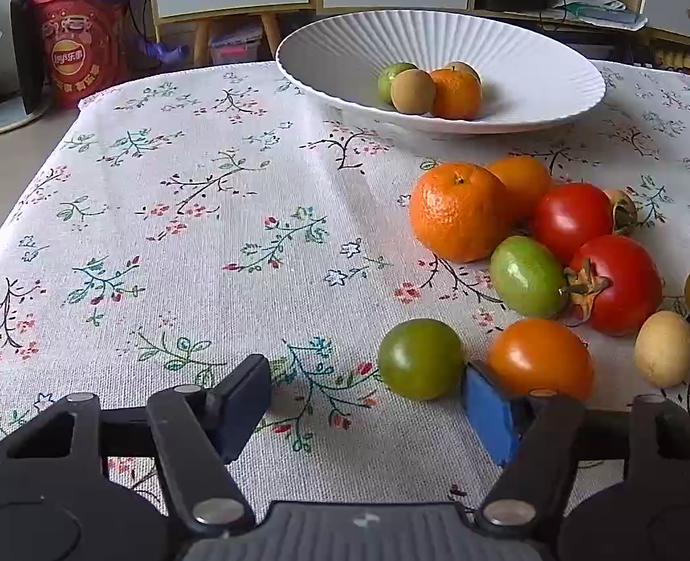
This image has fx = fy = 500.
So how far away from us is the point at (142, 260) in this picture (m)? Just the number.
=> 0.206
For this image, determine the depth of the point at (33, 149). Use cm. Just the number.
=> 96.4
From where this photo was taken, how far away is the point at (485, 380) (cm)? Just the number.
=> 13.0
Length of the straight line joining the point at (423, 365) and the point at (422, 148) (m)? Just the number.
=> 0.156
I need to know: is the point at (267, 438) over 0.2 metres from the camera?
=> no
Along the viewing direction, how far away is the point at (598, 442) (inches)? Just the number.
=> 3.4
